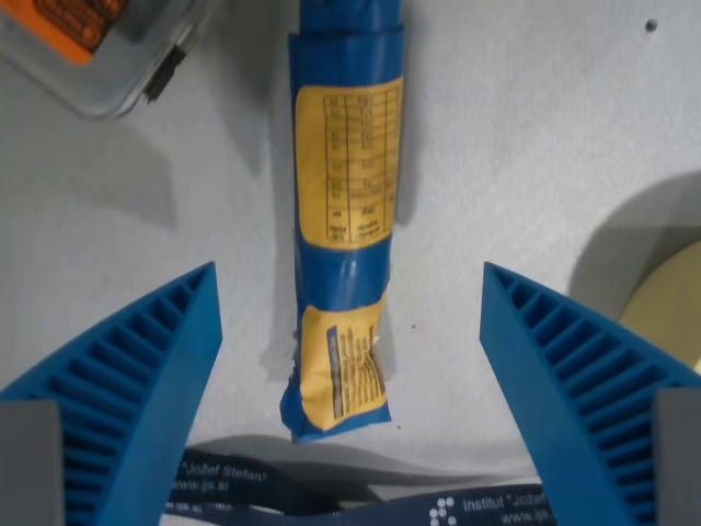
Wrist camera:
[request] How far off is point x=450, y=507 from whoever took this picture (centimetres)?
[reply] Looks like 27.5 centimetres.
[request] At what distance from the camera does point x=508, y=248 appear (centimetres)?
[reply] Around 24.4 centimetres.
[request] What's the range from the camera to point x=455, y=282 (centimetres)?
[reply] I'd estimate 24.8 centimetres.
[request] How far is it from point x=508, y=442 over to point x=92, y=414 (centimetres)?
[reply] Roughly 21.1 centimetres.
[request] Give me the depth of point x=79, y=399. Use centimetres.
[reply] Estimated at 10.6 centimetres.
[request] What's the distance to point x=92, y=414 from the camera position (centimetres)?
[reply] Maybe 10.1 centimetres.
